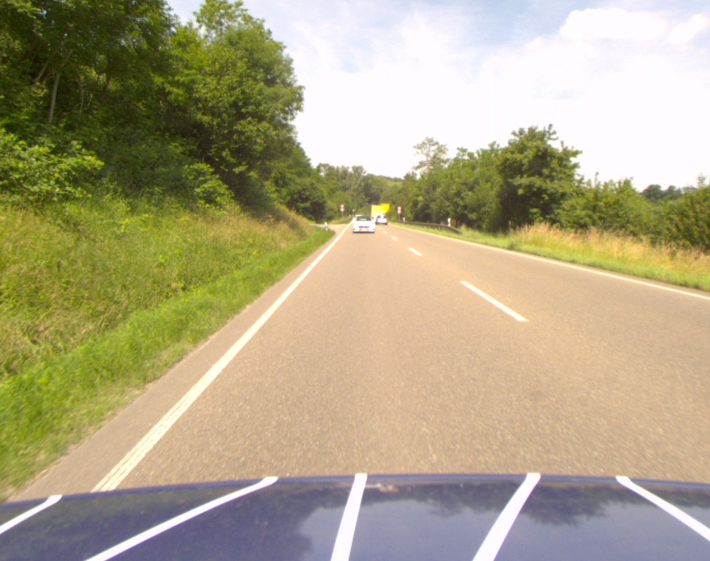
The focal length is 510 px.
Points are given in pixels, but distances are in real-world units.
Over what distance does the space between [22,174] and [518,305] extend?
32.3 ft

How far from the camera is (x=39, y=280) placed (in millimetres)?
7934

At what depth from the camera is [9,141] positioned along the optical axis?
33.4 ft

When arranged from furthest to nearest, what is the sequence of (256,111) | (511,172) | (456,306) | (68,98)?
(511,172)
(256,111)
(68,98)
(456,306)

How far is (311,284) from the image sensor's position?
12271 mm

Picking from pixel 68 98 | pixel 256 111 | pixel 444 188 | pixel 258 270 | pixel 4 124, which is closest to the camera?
pixel 4 124

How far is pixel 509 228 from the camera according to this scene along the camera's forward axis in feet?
110

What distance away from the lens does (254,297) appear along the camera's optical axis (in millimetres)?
9905

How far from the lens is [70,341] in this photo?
6915mm

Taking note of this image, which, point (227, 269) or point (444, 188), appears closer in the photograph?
point (227, 269)

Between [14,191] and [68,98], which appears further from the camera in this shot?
[68,98]

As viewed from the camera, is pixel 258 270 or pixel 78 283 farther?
pixel 258 270

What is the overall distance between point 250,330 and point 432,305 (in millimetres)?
3428

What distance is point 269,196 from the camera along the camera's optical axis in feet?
114

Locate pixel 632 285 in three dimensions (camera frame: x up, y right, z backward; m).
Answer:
(-0.09, 6.26, -11.49)

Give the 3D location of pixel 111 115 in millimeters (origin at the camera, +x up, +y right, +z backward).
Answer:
(5747, -8472, -17300)

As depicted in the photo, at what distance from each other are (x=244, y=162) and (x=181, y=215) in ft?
32.5

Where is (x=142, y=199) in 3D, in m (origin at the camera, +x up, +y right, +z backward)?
(2.61, -6.77, -16.20)

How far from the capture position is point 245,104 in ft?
81.5

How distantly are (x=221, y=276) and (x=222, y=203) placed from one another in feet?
31.7

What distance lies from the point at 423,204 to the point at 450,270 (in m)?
54.1

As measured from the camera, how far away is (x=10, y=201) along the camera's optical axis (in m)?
10.0

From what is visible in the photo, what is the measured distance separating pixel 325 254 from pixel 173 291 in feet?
34.4
